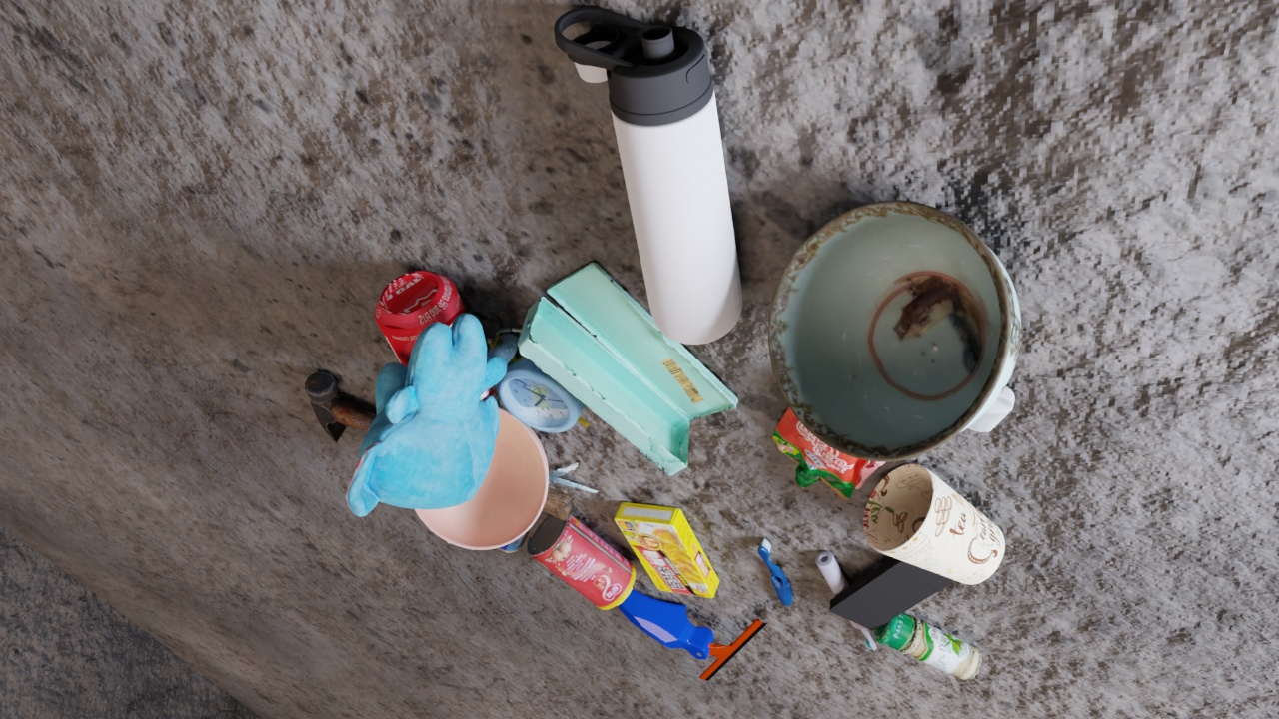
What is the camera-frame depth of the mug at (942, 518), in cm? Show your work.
Edge pixels: (873, 489), (996, 571)
Physical span across the line of sight ≈ 12.9 cm
Span in pixels = √((996 - 873)² + (571 - 489)²) = 148 px
Focal length ≈ 920 px
Distance from the camera = focal length · physical span / span in pixels = 920 · 12.9 / 148 = 80.2 cm
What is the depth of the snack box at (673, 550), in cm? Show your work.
Edge pixels: (639, 503), (700, 597)
Physical span across the line of sight ≈ 12.8 cm
Span in pixels = √((700 - 639)² + (597 - 503)²) = 112 px
Distance from the camera = focal length · physical span / span in pixels = 920 · 12.8 / 112 = 105.1 cm
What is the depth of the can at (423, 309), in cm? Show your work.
Edge pixels: (386, 341), (451, 280)
Physical span across the line of sight ≈ 8.2 cm
Span in pixels = √((451 - 386)² + (341 - 280)²) = 89 px
Distance from the camera = focal length · physical span / span in pixels = 920 · 8.2 / 89 = 84.8 cm
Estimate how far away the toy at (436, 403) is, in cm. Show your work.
Edge pixels: (462, 313), (412, 509)
Physical span across the line of sight ≈ 17.1 cm
Span in pixels = √((462 - 412)² + (509 - 313)²) = 202 px
Distance from the camera = focal length · physical span / span in pixels = 920 · 17.1 / 202 = 77.9 cm
